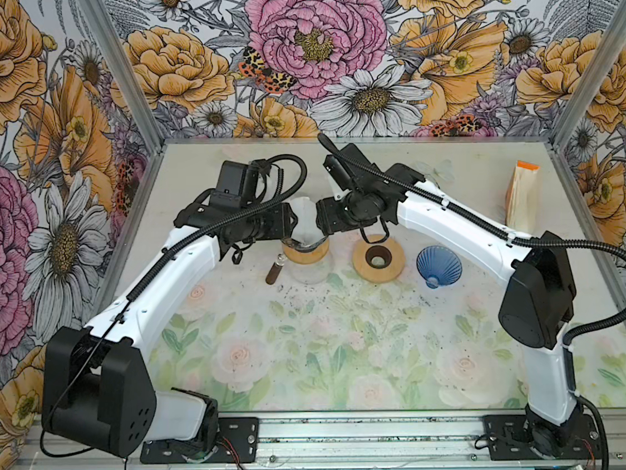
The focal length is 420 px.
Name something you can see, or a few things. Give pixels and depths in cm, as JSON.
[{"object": "blue glass dripper cone", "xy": [436, 272], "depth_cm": 95.0}, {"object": "clear glass carafe brown handle", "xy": [304, 268], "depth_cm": 96.6}, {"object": "coffee filter pack orange top", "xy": [519, 202], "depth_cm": 100.3}]
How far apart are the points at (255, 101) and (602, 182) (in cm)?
94.4
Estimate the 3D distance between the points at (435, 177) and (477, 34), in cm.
37.7
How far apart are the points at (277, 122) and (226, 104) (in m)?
0.151
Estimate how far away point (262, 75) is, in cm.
111.2
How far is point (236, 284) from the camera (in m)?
0.948
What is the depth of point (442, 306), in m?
0.920
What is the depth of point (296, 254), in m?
0.862
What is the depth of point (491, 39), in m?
1.036
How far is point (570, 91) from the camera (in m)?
1.154
